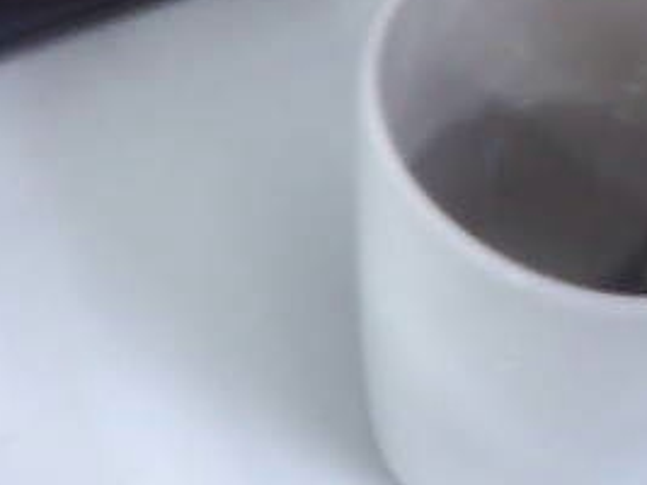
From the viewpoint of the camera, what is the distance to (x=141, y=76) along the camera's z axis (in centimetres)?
33.4

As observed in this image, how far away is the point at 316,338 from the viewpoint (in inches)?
11.36

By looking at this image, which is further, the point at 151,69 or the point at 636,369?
the point at 151,69

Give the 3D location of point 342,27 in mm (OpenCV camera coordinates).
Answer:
(6, -67, 342)

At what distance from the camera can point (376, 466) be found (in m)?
0.271

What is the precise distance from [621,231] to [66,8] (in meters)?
0.173

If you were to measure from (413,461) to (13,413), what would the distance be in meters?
0.102

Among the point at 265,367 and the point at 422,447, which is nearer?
the point at 422,447

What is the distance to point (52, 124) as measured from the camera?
12.85 inches

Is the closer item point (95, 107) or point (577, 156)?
point (577, 156)

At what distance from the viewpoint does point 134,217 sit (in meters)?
0.309

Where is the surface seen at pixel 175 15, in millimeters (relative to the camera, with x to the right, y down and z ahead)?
(-45, -70, 346)

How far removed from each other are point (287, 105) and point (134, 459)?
111mm

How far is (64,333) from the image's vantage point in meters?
0.292

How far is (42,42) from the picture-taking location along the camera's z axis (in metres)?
0.342

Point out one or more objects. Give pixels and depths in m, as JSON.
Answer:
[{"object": "cup", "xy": [604, 323], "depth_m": 0.152}]

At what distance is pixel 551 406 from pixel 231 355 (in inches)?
4.82

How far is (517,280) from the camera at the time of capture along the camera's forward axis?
0.499 ft
